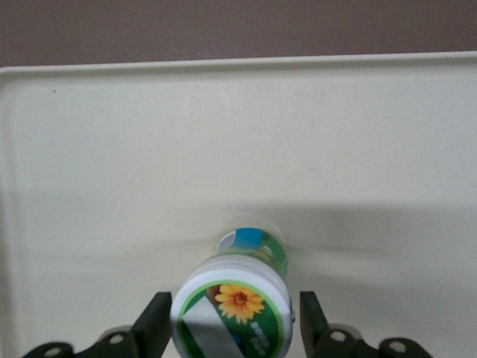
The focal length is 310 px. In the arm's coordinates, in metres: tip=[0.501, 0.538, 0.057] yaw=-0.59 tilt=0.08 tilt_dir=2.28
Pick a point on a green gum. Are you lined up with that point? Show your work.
Green gum: at (232, 323)
Going straight down, the gripper lands at: (236, 301)
Error right in the image ≈ 0.002 m
Error up in the image ≈ 0.001 m
Image right, in the arm's axes = (cos(yaw), sin(yaw)) = (cos(-0.59), sin(-0.59)) = (0.831, -0.556)
Image up, in the arm's axes = (-sin(yaw), cos(yaw)) = (0.556, 0.831)
Move = error right × image right + error up × image up = 0.002 × (0.831, -0.556) + 0.001 × (0.556, 0.831) = (0.002, 0.000) m
Target = tip + move = (0.501, 0.538) + (0.002, 0.000) = (0.503, 0.538) m
Length of the move = √(0.002² + 0.000²) = 0.002 m
Lined up (within 0.02 m)? 0.002 < 0.02, so yes
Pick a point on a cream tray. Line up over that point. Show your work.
Cream tray: at (398, 162)
Going straight down, the gripper lands at: (236, 301)
Error right in the image ≈ 0.097 m
Error up in the image ≈ 0.066 m
Image right, in the arm's axes = (cos(yaw), sin(yaw)) = (cos(-0.59), sin(-0.59)) = (0.831, -0.556)
Image up, in the arm's axes = (-sin(yaw), cos(yaw)) = (0.556, 0.831)
Move = error right × image right + error up × image up = 0.097 × (0.831, -0.556) + 0.066 × (0.556, 0.831) = (0.117, 0.001) m
Target = tip + move = (0.501, 0.538) + (0.117, 0.001) = (0.618, 0.539) m
Length of the move = √(0.117² + 0.001²) = 0.117 m
Lined up before moving (within 0.02 m)? 0.117 ≥ 0.02, so no
